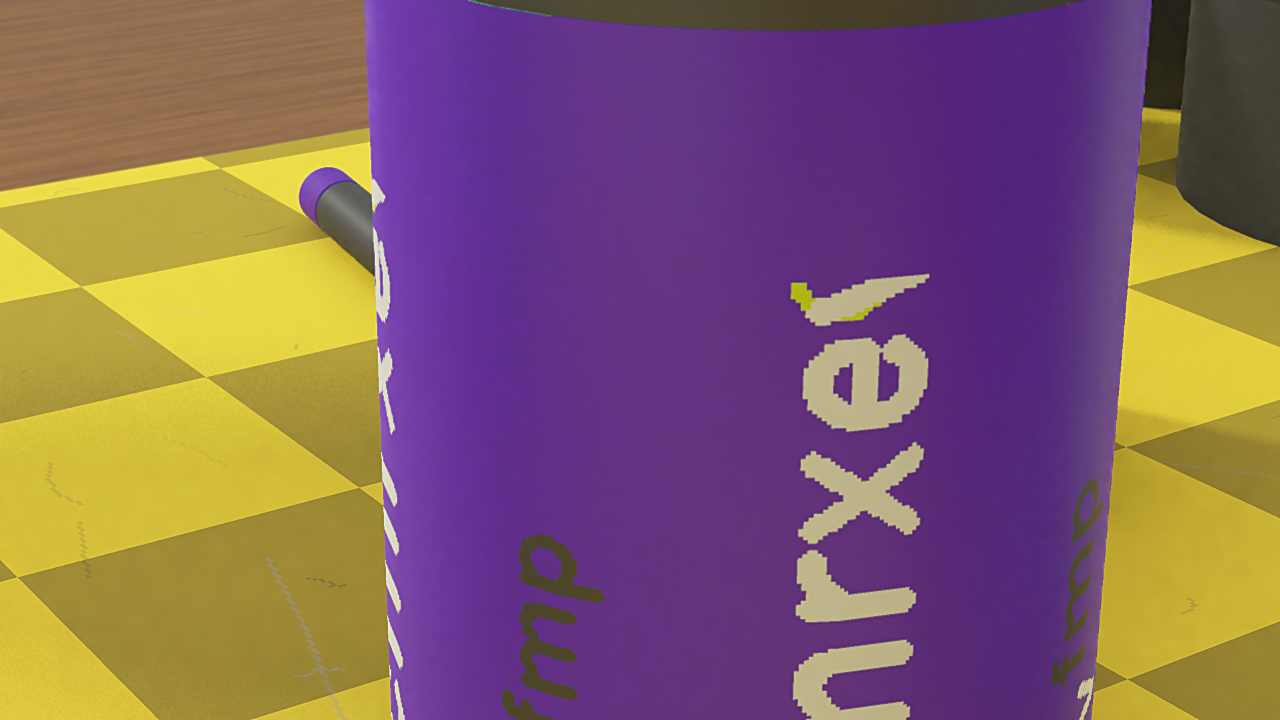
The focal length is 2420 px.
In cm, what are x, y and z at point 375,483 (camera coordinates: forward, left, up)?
(31.2, 3.4, -1.6)

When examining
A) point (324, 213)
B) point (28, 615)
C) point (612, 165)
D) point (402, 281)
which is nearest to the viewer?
point (612, 165)

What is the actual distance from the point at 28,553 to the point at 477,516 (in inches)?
4.38

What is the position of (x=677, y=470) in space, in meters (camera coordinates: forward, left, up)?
(0.189, -0.003, -0.009)

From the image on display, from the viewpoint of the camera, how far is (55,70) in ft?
10.375

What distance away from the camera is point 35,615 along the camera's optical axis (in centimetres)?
27.8

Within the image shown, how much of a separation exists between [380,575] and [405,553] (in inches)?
3.02

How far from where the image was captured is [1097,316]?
19.9cm

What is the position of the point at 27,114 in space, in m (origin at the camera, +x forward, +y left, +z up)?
(2.967, 0.750, 0.301)

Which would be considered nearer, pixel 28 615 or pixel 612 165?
pixel 612 165

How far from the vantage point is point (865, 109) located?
178 millimetres

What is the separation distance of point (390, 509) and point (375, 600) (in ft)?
0.225

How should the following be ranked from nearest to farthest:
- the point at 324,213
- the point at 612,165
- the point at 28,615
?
1. the point at 612,165
2. the point at 28,615
3. the point at 324,213

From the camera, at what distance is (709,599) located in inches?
7.57

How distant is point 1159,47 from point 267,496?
238 mm

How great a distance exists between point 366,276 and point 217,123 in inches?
102.59

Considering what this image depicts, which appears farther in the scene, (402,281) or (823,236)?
(402,281)

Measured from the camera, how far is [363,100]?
3.034m

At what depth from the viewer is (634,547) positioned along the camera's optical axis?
192 mm

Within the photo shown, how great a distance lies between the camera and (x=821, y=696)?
196mm

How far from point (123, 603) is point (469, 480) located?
9.5 cm

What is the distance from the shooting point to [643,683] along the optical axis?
0.196m
